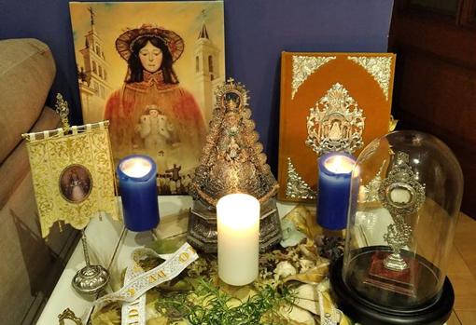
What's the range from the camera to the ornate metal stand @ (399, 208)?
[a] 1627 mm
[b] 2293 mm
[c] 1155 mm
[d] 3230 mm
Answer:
[c] 1155 mm
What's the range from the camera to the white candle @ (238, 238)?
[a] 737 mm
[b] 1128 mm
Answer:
[b] 1128 mm
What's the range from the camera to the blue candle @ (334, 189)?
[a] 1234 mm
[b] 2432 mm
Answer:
[a] 1234 mm
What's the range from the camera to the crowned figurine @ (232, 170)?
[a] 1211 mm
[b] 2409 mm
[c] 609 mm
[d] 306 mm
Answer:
[a] 1211 mm
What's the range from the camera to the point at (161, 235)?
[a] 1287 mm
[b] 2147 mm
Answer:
[a] 1287 mm
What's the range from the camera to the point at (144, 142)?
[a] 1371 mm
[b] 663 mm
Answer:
[a] 1371 mm
